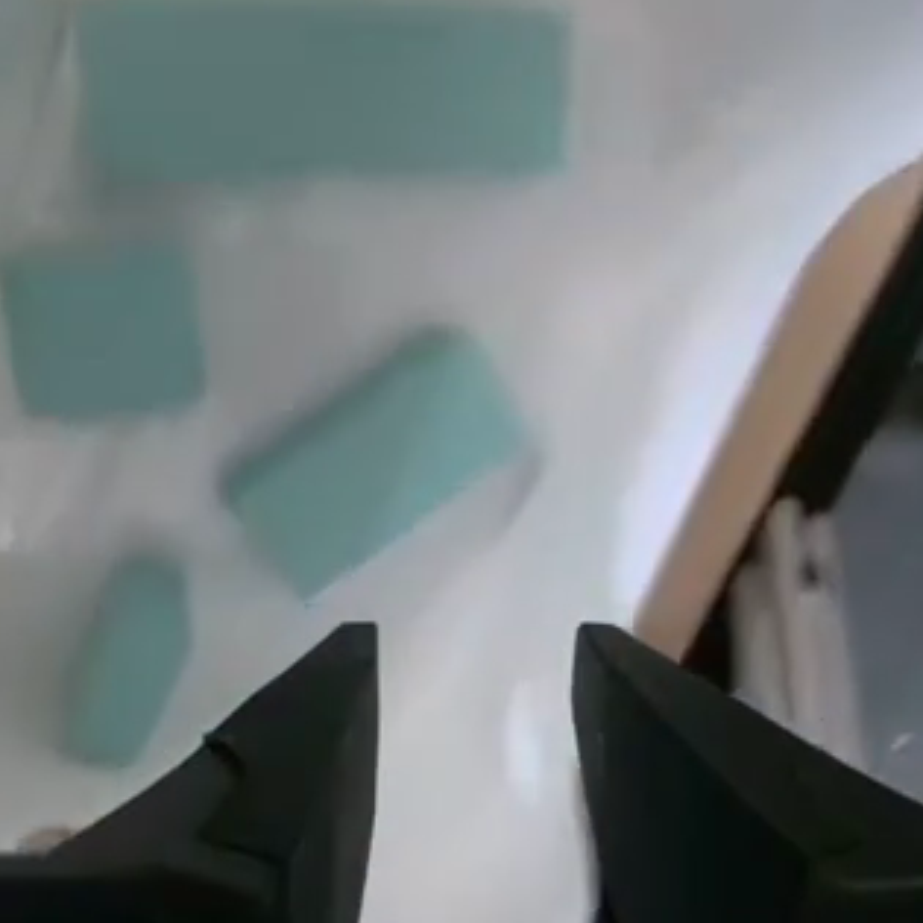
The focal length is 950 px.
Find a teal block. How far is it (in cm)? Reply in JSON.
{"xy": [253, 89], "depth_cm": 18.5}
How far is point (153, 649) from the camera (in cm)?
21.5
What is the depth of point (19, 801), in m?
0.216
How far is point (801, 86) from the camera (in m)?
0.188
